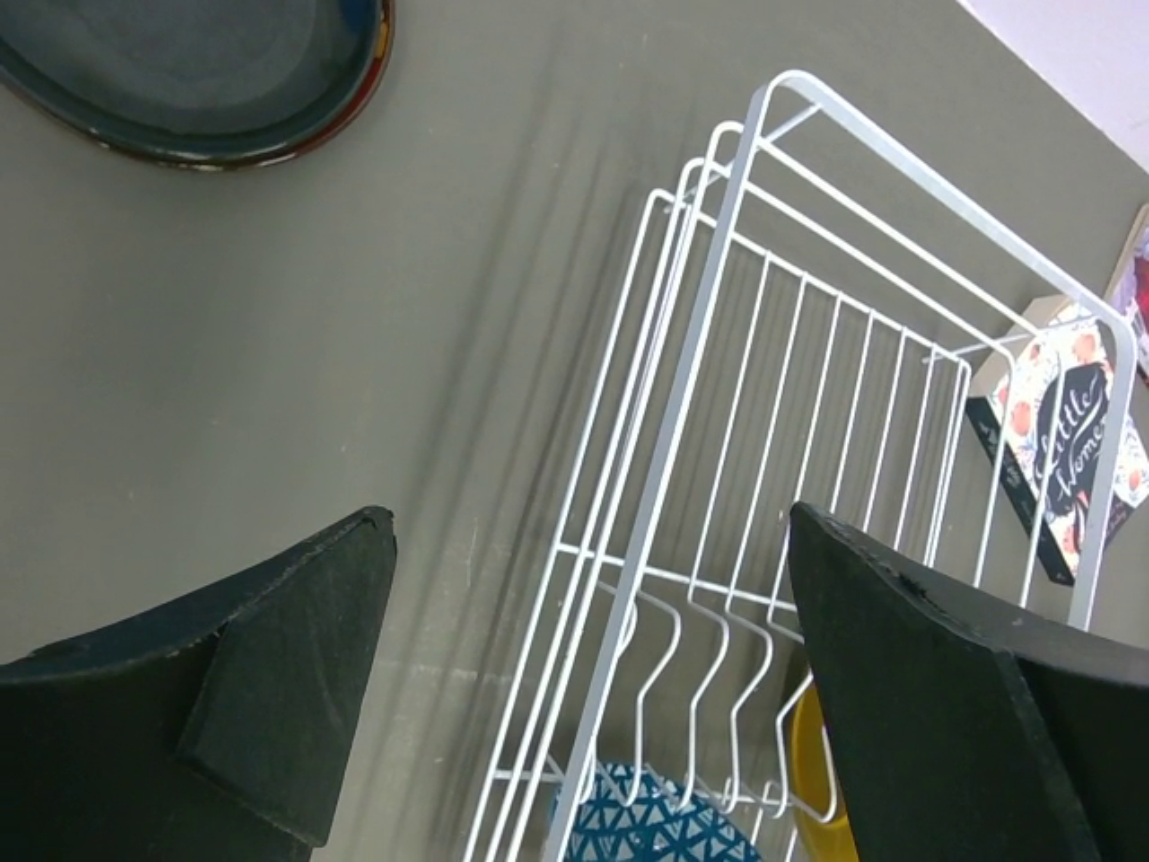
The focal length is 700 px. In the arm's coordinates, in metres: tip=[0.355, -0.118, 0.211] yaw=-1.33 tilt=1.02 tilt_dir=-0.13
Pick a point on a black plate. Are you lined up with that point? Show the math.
Black plate: at (189, 81)
Spot straight below the gripper: (379, 492)
Offset right in the image: about -0.080 m
Offset up in the image: about 0.163 m
Image right, in the arm's axes = (cos(yaw), sin(yaw)) = (cos(-1.33), sin(-1.33)) = (0.238, -0.971)
Image up, in the arm's axes = (-sin(yaw), cos(yaw)) = (0.971, 0.238)
Move = offset right * image right + offset up * image up = -0.080 * (0.238, -0.971) + 0.163 * (0.971, 0.238) = (0.139, 0.116) m
Goal = tip + move = (0.355, -0.118) + (0.139, 0.116) = (0.494, -0.002) m
Distance to move = sqrt(0.139^2 + 0.116^2) = 0.181 m
Lined up (within 0.02 m)? 0.181 >= 0.02, so no
